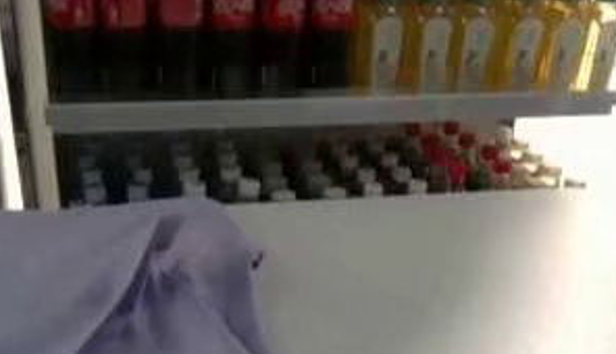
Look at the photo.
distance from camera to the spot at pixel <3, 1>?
797 millimeters

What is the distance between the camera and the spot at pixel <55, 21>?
889 millimeters

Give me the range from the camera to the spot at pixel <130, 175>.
1123 millimeters

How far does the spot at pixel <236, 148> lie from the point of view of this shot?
1221 millimeters

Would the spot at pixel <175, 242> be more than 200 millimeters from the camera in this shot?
yes

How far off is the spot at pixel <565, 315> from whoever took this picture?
363 millimeters

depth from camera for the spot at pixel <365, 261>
403 millimeters

